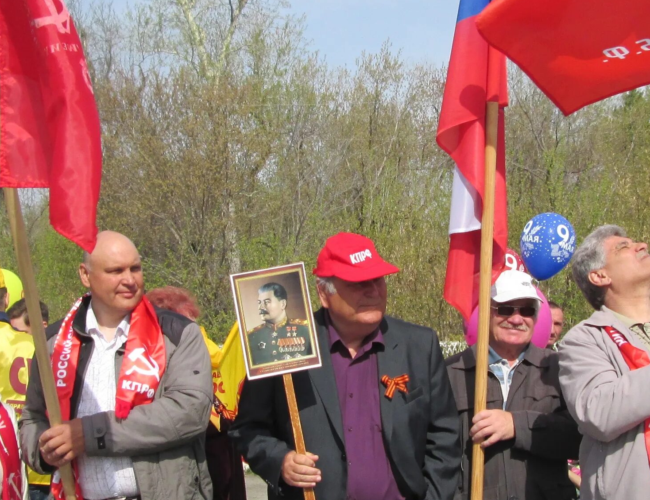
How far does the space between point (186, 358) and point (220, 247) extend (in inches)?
533

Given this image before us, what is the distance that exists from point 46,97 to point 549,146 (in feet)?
71.7

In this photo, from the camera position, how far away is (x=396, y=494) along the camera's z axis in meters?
3.78

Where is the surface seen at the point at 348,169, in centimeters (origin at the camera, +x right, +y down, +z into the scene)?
(52, -172, 2273)

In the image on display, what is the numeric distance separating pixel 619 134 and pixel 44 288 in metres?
14.0

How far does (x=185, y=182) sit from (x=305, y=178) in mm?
5115

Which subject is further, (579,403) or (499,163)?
(499,163)

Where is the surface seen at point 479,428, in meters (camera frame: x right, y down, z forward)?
(0.58, 0.67, 3.86)

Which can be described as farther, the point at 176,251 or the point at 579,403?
the point at 176,251

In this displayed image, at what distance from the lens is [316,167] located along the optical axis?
2208 centimetres

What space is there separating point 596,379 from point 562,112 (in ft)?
3.49

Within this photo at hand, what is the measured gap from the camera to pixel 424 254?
53.8 feet

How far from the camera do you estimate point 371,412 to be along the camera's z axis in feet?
12.5

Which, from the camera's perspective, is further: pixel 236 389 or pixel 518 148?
pixel 518 148

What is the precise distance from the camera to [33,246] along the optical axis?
22062mm

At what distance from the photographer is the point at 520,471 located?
13.4ft

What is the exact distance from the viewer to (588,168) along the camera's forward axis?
2438 centimetres

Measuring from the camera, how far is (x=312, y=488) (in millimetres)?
3681

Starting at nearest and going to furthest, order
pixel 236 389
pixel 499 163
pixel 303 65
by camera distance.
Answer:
1. pixel 499 163
2. pixel 236 389
3. pixel 303 65

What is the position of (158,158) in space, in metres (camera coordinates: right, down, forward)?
(-2.73, -1.49, 17.27)

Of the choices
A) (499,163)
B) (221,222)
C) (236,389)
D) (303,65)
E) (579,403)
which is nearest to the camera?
(579,403)

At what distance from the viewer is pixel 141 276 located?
13.3ft

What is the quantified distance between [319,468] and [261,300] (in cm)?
65
